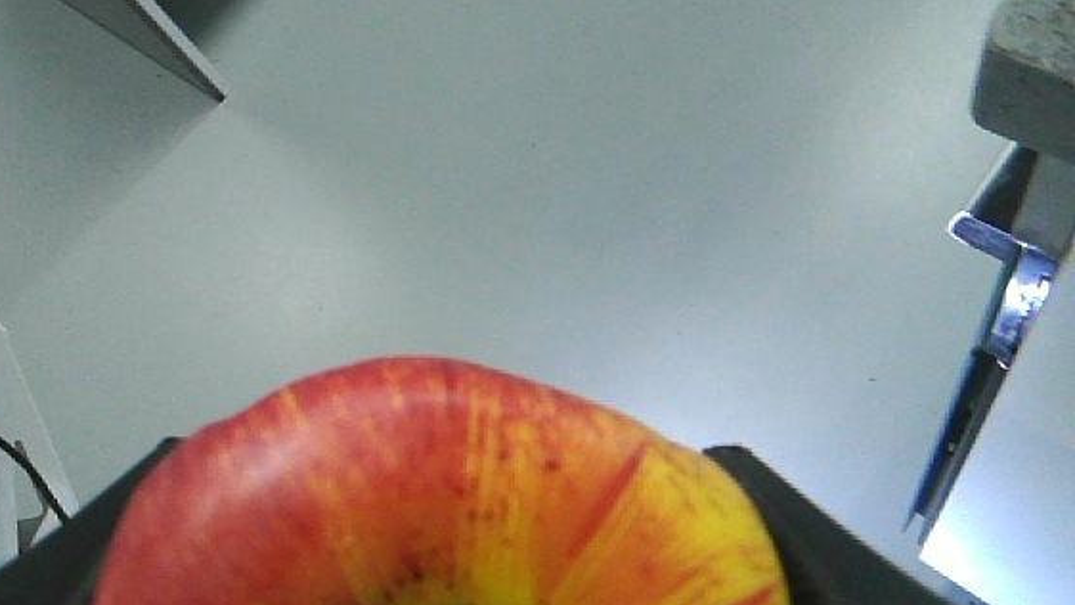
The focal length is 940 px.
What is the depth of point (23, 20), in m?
1.860
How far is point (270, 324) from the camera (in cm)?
133.7
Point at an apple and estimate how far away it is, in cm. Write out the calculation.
Pixel: (438, 561)
Edges: (106, 560), (777, 560)
Apparent span = 777 − 106 = 671 px
True span ≈ 6.3 cm
Distance = focal length × true span / apparent span = 940 × 6.3 / 671 = 8.8 cm
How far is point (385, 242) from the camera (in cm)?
133.5
